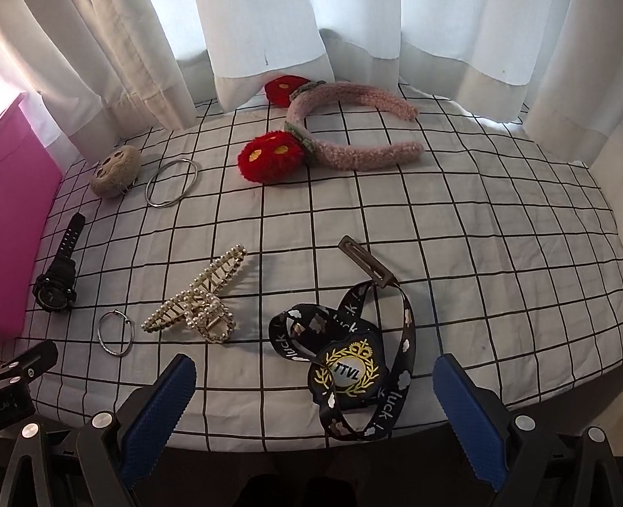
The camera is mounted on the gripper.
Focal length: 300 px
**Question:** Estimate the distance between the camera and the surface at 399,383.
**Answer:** 19.2 centimetres

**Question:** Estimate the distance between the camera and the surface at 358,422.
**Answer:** 18.7 centimetres

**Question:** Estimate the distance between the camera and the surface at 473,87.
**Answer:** 30.1 centimetres

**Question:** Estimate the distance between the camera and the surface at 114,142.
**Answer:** 37.7 centimetres

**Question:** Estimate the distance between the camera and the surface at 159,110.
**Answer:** 32.7 centimetres

